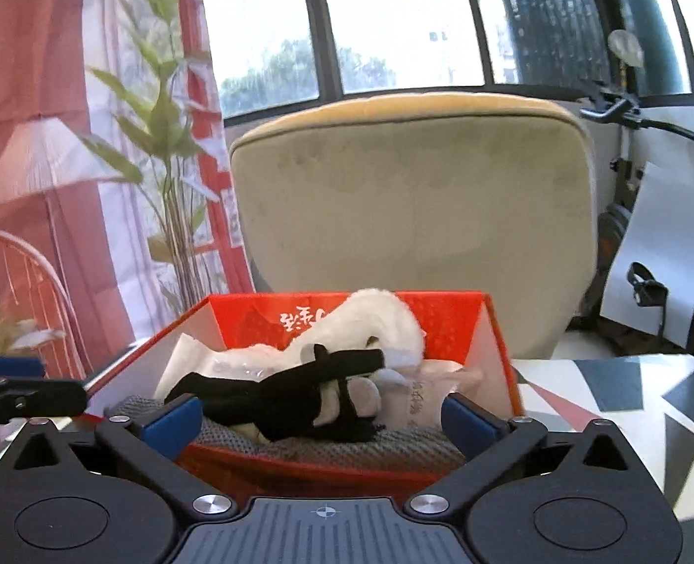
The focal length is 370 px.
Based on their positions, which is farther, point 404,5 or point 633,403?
point 404,5

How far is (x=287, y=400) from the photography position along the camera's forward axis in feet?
0.807

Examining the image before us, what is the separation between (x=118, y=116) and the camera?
0.539 m

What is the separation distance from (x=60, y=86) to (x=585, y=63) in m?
2.065

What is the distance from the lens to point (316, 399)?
24.0 cm

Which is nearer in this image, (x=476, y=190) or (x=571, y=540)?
(x=571, y=540)

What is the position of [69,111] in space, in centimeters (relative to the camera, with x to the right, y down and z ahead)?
(-45.3, -29.9, 43.6)

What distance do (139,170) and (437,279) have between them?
0.578m

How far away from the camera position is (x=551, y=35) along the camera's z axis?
130.4 centimetres

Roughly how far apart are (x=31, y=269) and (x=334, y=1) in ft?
5.675

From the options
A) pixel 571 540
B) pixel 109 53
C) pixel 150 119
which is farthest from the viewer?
pixel 150 119

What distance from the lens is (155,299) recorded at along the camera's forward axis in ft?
2.180

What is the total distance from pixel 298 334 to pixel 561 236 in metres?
0.312

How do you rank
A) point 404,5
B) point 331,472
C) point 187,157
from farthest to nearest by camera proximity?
point 404,5, point 187,157, point 331,472

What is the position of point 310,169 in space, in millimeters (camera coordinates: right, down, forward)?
(-36, -115, 364)

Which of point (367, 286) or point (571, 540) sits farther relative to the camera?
point (367, 286)

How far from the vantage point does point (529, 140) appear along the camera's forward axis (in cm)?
29.4

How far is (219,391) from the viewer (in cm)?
26.5

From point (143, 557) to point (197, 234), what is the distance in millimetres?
807

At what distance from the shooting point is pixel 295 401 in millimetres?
243

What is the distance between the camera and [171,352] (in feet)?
1.085

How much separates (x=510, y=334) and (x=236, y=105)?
1756mm

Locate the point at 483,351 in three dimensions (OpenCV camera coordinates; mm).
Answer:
(112, 55, 283)
